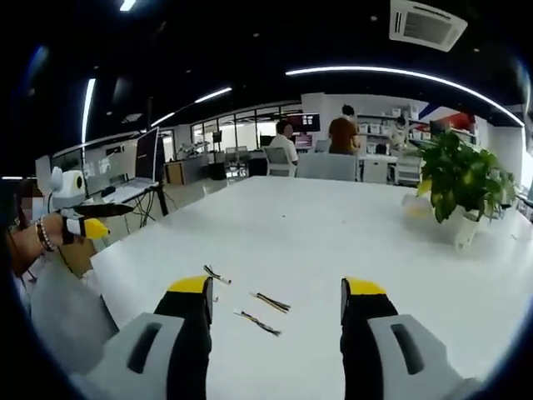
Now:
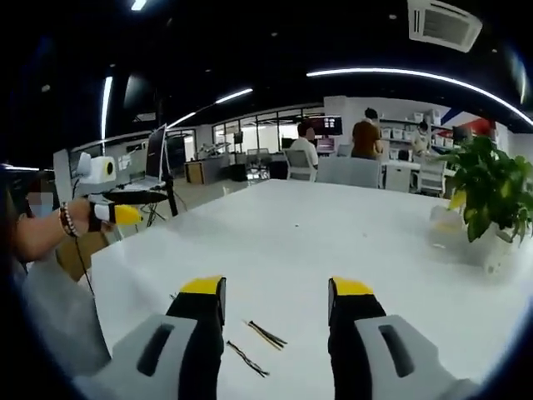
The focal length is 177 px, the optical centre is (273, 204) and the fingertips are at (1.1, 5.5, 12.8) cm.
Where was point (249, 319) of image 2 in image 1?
[256, 292]
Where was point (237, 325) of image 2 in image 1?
[246, 298]
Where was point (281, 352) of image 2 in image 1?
[287, 314]
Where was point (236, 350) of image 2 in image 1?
[249, 317]
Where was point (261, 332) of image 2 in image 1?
[268, 300]
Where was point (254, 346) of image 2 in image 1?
[264, 312]
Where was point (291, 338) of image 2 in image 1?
[293, 303]
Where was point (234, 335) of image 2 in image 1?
[245, 306]
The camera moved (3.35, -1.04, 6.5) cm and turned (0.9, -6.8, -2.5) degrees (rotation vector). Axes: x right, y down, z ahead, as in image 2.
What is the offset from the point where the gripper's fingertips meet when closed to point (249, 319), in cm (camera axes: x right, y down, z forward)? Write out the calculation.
In image 1: (256, 292)
Lens distortion: too large to triangulate
Depth ≈ 23.5 cm
Right of the camera ≈ -3.8 cm
Down from the camera ≈ 18.4 cm
Offset = (right, down, depth) - fingertips = (-3.8, 18.4, 23.5) - (1.1, 5.5, 12.8) = (-4.9, 12.9, 10.7) cm
Between the fingers? no
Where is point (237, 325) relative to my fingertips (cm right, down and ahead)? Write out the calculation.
In image 1: (246, 298)
Lens distortion: too large to triangulate
Depth ≈ 22.4 cm
Right of the camera ≈ -5.5 cm
Down from the camera ≈ 18.9 cm
Offset = (right, down, depth) - fingertips = (-5.5, 18.9, 22.4) - (1.1, 5.5, 12.8) = (-6.6, 13.4, 9.6) cm
Between the fingers? no
